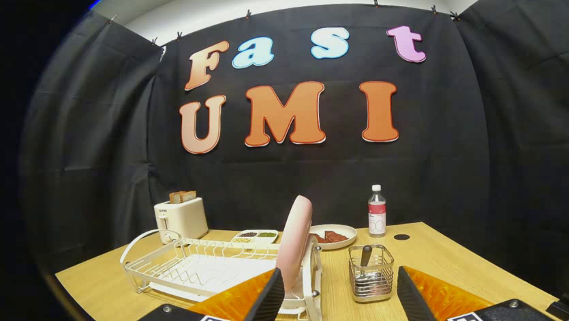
Report the depth value at the surface at column 440, row 225. [m] No need to be exact.
0.74
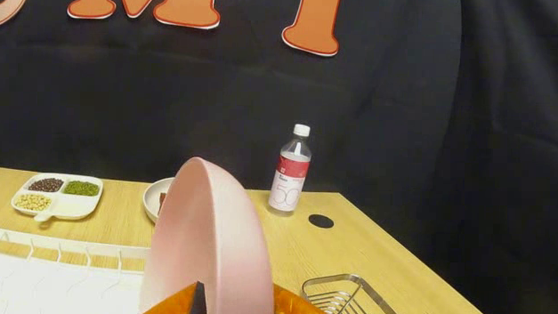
Report the depth value at the surface at column 388, row 284. [m] No need to be exact.
0.38
